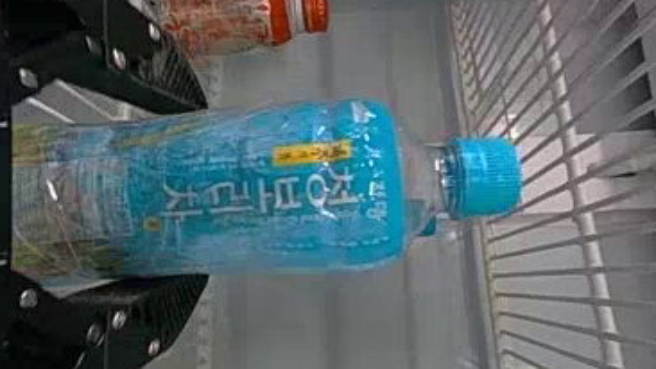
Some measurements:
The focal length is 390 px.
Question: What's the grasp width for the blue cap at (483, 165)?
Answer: 2.6 centimeters.

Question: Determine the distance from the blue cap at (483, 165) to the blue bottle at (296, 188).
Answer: 6.9 centimeters.

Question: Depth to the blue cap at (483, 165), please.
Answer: 14.0 centimeters.

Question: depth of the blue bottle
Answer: 12.0 centimeters.

